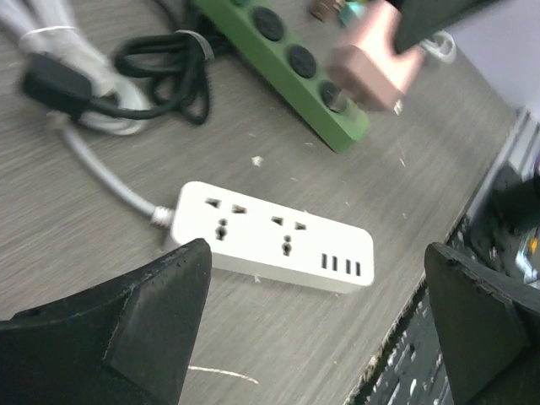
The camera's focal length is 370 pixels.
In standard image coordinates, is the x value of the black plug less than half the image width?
Yes
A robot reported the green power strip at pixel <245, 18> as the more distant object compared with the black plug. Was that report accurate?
Yes
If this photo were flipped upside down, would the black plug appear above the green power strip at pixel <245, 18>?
Yes
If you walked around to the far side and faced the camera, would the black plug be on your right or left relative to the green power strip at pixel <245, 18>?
Right
